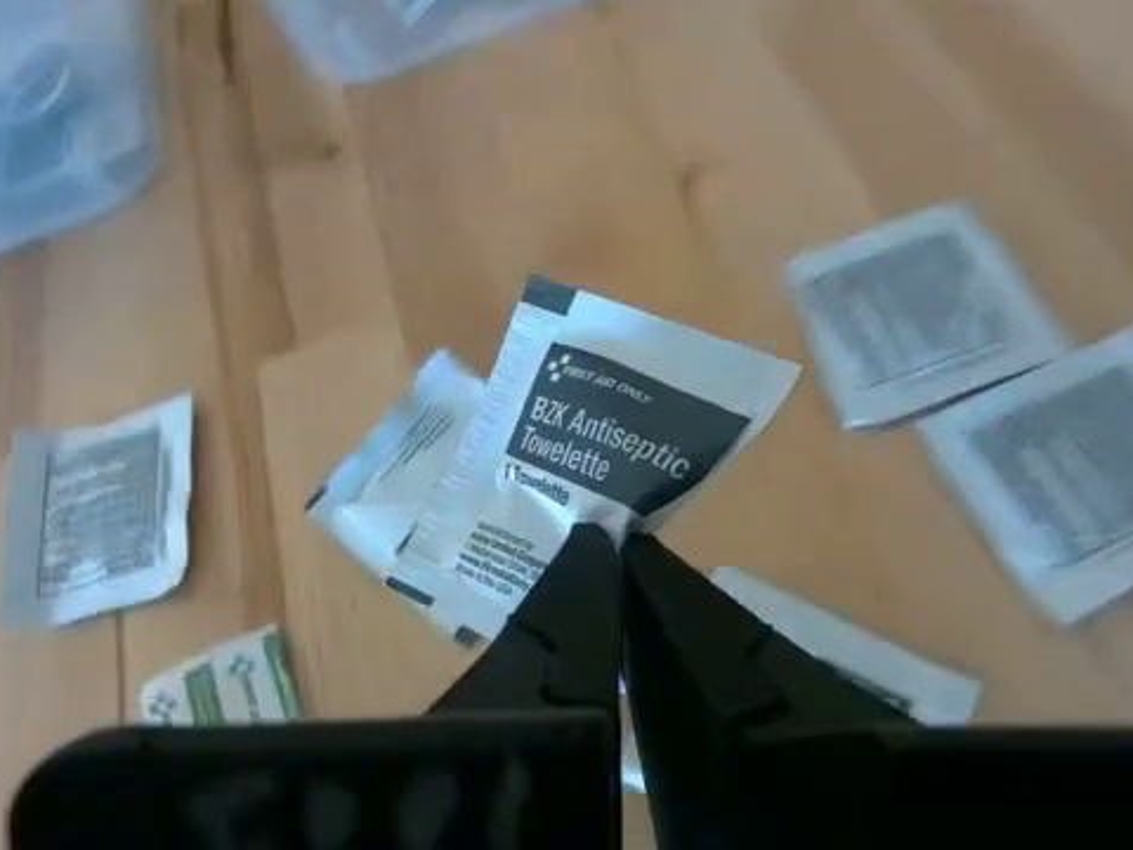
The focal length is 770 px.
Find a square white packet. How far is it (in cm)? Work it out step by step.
Position in the image: (924, 317)
Edge pixels: (816, 350), (1018, 271)
Size in pixels = √((1018 - 816)² + (350 - 271)²) = 217 px
Real size ≈ 5.4 cm
Depth = focal length × real size / size in pixels = 770 × 5.4 / 217 = 19.2 cm
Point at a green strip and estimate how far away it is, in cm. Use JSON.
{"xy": [274, 648], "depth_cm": 18.1}
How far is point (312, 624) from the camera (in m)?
0.182
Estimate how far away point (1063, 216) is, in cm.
19.3
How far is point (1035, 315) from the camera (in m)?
0.182
